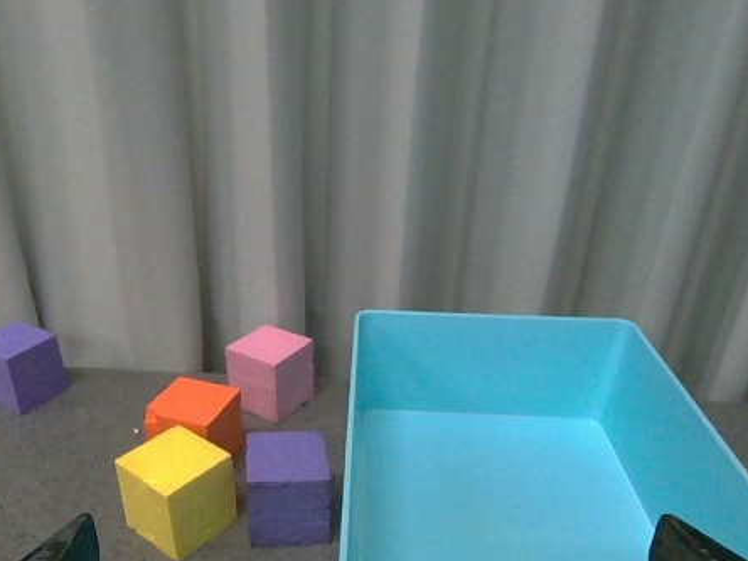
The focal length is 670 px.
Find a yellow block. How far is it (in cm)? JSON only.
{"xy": [176, 482], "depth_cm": 45.3}
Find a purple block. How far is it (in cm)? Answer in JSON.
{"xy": [19, 366], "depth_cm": 62.7}
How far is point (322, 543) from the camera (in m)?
0.49
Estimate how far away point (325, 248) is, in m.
0.68
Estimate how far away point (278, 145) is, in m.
0.59
